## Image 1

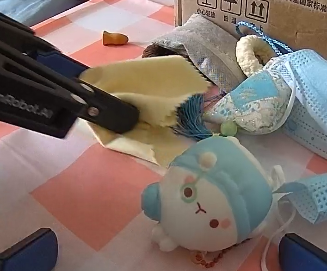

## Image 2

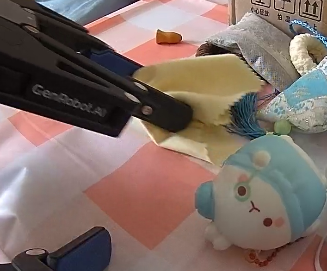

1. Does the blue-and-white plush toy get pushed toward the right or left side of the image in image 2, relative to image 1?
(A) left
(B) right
(B) right
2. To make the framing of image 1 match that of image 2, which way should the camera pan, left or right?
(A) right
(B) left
(B) left
